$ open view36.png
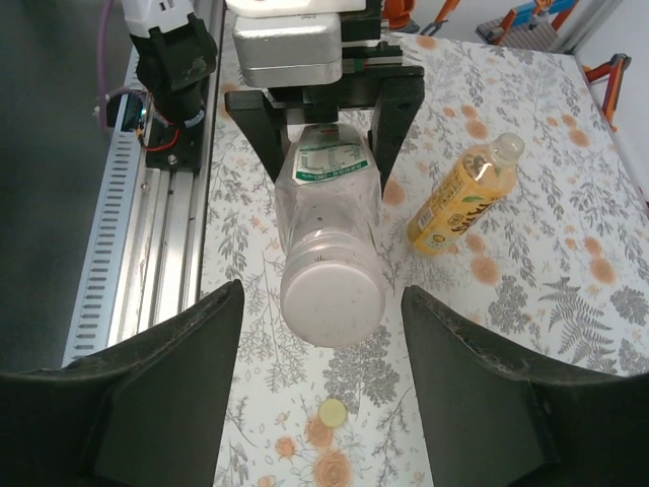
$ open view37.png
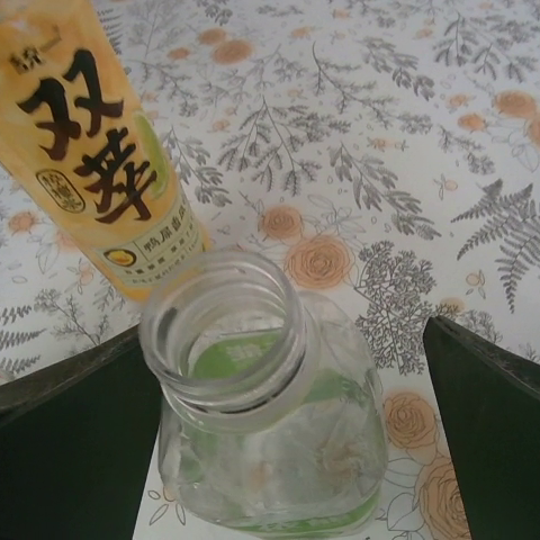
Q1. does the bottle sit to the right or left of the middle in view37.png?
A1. left

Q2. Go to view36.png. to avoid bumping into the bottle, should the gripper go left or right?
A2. left

